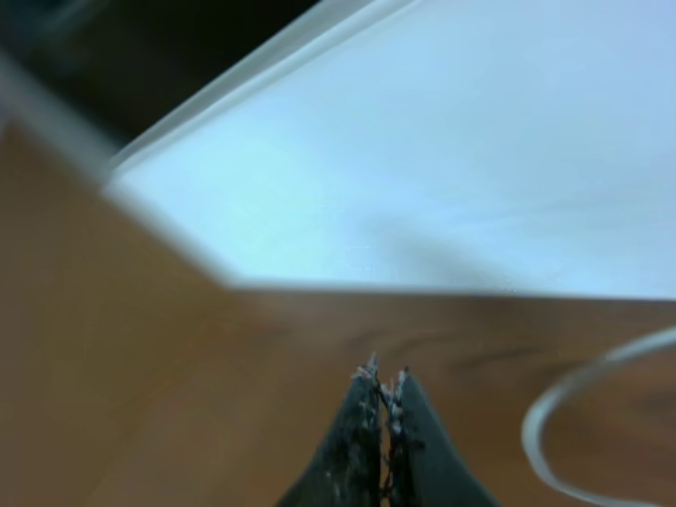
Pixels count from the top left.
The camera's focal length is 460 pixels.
Operator: what depth is pixel 133,216 at
(in centimetres) Write numbers in words.
Robot: one hundred three centimetres
Operator: what depth is pixel 149,471 at
(in centimetres) Write numbers in words.
Robot: eighty-four centimetres
Operator: what depth is pixel 351,196 at
(in centimetres) Write numbers in words.
Robot: fifty-three centimetres
Operator: what depth is pixel 517,214 at
(in centimetres) Write numbers in words.
Robot: forty-two centimetres
Operator: what depth is pixel 234,413 at
(in centimetres) Write numbers in words.
Robot: seventy-eight centimetres
Operator: what depth is pixel 579,200 at
(in centimetres) Write numbers in words.
Robot: thirty-six centimetres
